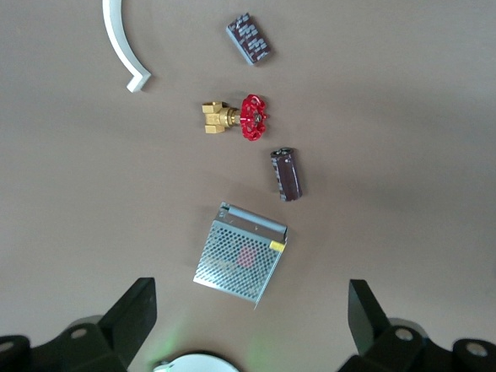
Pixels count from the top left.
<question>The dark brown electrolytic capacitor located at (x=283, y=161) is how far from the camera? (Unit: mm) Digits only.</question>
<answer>395</answer>
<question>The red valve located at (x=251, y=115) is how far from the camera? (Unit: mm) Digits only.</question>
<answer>360</answer>
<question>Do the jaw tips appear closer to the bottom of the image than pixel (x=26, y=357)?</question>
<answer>no</answer>
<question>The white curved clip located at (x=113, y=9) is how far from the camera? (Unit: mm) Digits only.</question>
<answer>352</answer>
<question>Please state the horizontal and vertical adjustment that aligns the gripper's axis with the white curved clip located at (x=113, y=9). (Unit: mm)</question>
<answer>left: 163, up: 223</answer>
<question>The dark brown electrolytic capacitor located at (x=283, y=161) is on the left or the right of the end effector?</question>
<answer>right</answer>
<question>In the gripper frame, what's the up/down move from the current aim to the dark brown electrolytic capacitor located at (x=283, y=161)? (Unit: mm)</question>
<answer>up: 56</answer>
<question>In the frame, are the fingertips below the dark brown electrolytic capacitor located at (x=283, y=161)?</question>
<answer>yes</answer>
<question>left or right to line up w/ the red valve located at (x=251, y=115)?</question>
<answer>left</answer>
